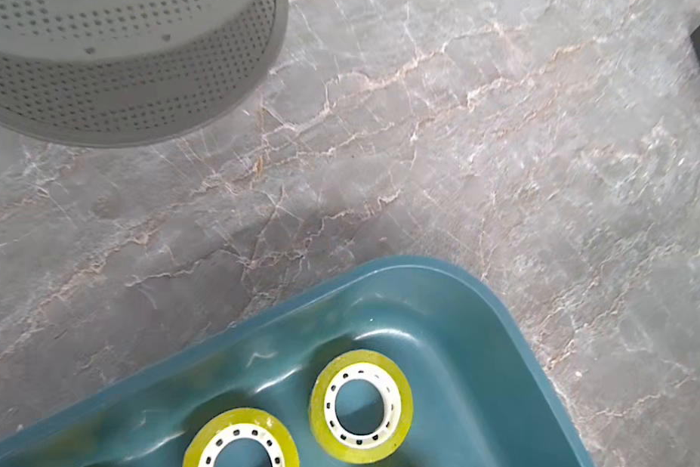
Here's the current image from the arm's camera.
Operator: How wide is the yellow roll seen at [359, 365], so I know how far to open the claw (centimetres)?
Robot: approximately 4.8 cm
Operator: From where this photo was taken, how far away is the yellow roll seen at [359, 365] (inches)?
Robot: approximately 9.6 in
